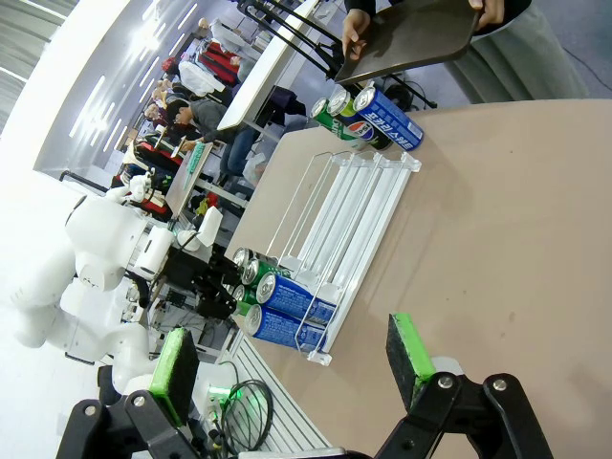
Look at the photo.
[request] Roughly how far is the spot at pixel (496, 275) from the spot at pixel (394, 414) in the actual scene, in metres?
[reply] about 0.223 metres
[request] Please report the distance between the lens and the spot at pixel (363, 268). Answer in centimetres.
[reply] about 57.0 centimetres
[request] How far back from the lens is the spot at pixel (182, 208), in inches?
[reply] about 93.2 inches
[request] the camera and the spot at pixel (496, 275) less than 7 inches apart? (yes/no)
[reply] no
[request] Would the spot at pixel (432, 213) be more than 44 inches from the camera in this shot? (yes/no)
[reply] no
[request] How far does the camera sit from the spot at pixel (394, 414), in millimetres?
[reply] about 409 millimetres
